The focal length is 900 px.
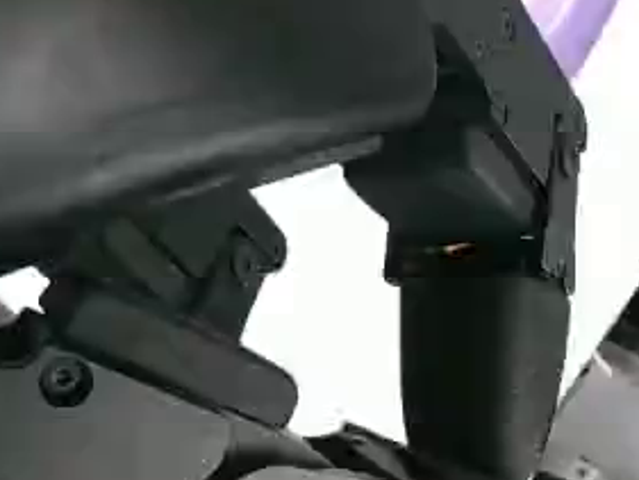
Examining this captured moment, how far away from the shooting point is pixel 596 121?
533 millimetres

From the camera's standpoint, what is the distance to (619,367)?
3.487 m

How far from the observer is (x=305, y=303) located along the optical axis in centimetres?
36.0

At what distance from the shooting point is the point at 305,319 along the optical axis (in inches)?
14.37

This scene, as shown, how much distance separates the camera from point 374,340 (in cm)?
42.4

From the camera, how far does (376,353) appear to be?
433 mm

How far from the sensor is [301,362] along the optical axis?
1.242 ft
